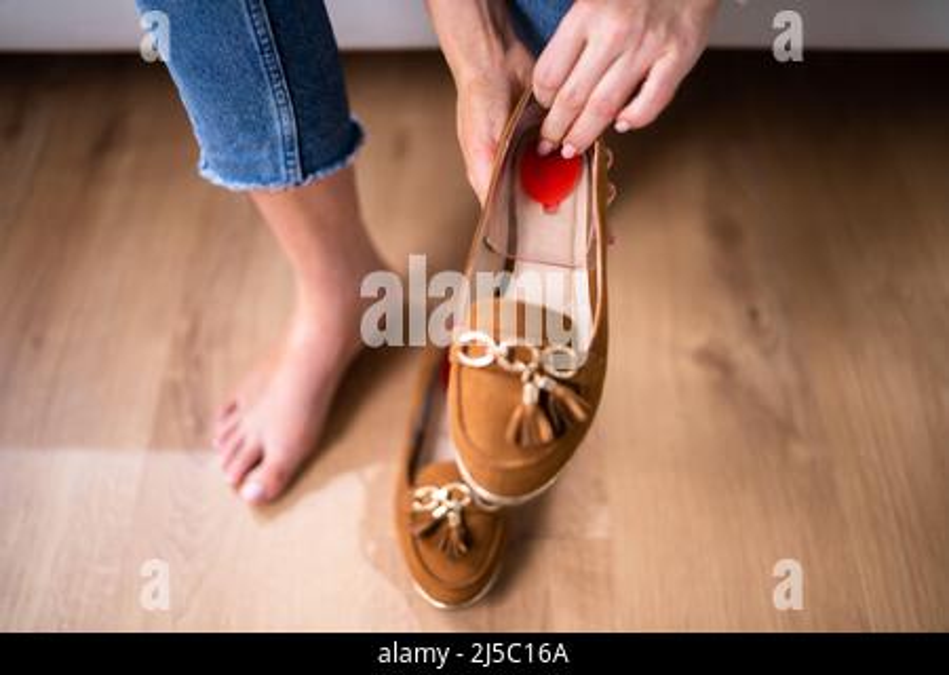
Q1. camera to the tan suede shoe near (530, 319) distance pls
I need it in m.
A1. About 0.667 metres.

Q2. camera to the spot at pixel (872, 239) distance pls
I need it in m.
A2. About 0.922 metres.

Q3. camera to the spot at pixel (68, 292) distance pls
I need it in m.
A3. About 0.901 metres.

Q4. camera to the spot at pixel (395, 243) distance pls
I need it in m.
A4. About 0.927 metres.

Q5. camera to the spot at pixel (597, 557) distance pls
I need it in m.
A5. About 0.777 metres.

